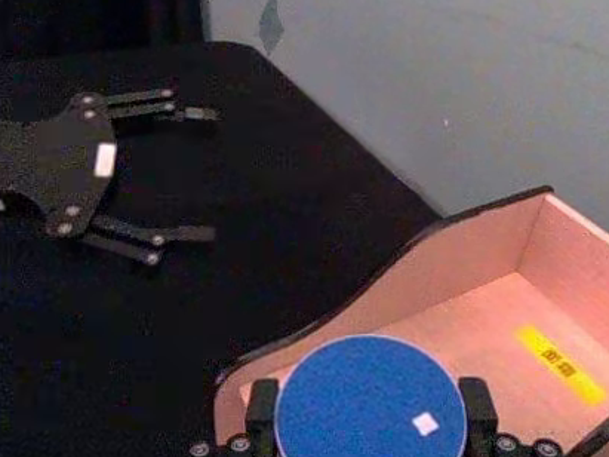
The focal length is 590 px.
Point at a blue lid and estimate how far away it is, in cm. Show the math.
Pixel: (369, 413)
Edge pixels: (276, 423), (466, 423)
Size in pixels = 466 - 276 = 190 px
Physical size ~ 4.6 cm
Depth = focal length * physical size / size in pixels = 590 * 4.6 / 190 = 14.3 cm
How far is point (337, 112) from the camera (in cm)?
64.4
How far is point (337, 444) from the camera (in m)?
0.14
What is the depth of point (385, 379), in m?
0.15
